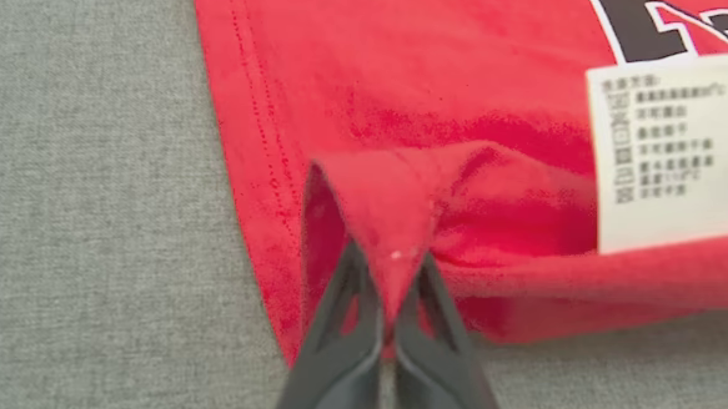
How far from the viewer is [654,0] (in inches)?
9.58

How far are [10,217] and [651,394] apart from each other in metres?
0.179

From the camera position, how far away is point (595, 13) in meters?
0.233

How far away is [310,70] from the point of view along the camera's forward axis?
0.202 m

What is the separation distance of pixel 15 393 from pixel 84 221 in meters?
0.048

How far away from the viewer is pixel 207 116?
19.0 cm

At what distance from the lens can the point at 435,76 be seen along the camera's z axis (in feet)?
0.663

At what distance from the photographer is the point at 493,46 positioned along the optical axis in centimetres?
21.7

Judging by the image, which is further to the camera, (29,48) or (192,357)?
(29,48)

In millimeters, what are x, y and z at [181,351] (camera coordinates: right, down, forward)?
(-45, 36, 150)

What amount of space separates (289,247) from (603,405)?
0.304 feet

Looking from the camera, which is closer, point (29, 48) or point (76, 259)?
point (76, 259)

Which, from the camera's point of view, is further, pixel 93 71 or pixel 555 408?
pixel 93 71

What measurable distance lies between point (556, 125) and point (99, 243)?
13.5cm

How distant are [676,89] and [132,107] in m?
0.150

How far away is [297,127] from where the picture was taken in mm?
189

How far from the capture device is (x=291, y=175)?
0.175 m

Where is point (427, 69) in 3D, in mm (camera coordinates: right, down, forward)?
(21, -45, 205)

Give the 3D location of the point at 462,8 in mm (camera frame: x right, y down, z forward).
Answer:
(36, -73, 229)

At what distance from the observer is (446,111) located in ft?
0.625

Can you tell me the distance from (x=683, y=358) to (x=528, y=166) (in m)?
0.068
